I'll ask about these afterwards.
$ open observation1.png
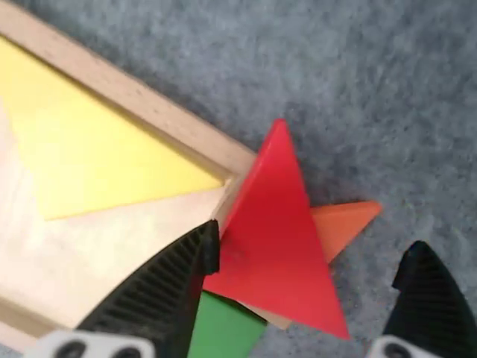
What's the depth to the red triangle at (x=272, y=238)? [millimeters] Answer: 122 mm.
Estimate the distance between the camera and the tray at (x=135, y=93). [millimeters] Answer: 120 mm.
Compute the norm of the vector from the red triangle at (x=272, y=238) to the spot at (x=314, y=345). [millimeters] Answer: 71 mm.
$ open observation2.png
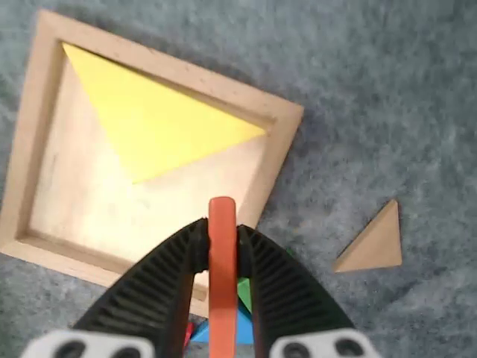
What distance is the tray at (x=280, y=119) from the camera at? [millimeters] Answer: 153 mm.
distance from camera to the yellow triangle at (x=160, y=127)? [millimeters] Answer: 157 mm.
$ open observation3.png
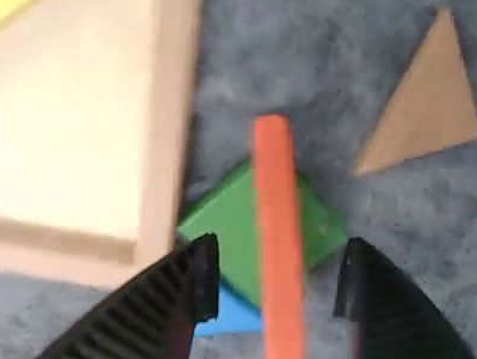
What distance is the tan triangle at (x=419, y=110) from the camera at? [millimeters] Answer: 141 mm.
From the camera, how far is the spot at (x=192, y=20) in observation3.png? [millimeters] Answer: 132 mm.
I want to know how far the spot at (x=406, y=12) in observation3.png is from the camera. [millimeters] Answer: 135 mm.
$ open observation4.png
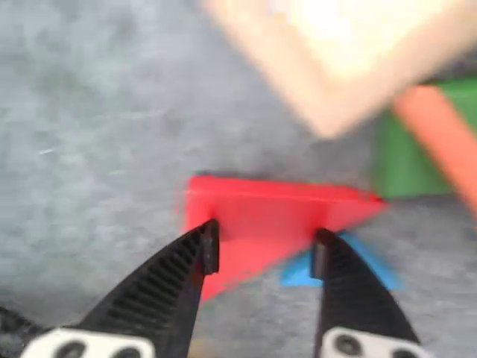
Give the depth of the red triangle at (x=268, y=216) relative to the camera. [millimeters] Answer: 112 mm.
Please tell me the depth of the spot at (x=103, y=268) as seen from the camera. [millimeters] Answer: 144 mm.
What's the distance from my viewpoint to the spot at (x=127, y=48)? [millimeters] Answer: 91 mm.
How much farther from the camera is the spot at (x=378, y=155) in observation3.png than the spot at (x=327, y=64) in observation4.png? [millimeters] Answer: 60 mm.
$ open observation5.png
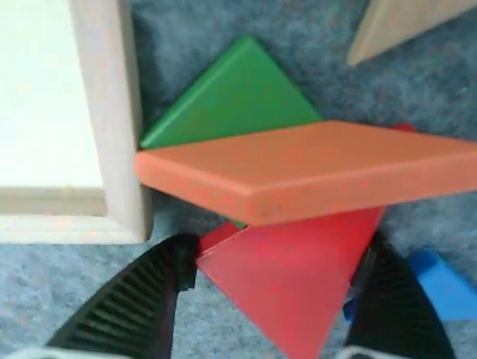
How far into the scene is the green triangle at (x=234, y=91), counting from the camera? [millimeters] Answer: 84 mm.
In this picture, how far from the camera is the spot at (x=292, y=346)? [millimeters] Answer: 121 mm.
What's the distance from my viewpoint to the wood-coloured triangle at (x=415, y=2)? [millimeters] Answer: 77 mm.
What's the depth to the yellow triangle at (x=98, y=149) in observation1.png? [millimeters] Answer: 124 mm.
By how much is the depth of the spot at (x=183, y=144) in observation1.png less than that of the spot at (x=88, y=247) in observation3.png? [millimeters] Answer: 34 mm.
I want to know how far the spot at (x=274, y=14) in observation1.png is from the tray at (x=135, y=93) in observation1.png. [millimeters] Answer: 57 mm.
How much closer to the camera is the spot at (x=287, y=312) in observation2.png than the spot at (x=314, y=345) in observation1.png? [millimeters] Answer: 73 mm.
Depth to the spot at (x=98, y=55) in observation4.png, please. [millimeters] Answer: 93 mm.
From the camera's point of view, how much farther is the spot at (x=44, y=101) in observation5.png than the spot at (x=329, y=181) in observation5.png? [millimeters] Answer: 22 mm.
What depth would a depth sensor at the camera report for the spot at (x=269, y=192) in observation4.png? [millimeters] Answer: 108 mm.
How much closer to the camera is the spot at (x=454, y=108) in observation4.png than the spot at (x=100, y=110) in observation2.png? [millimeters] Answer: 74 mm.
